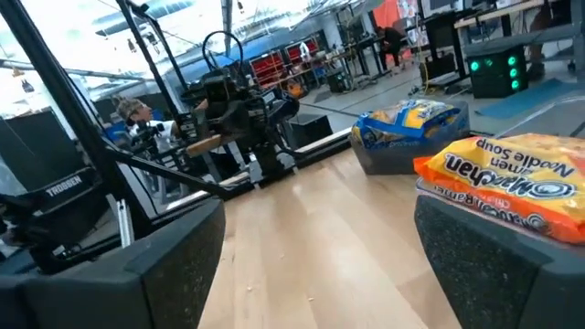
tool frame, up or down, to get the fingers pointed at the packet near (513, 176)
Down.

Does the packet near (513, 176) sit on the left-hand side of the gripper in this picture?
No.

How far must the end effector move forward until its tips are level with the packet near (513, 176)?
3.7 inches.

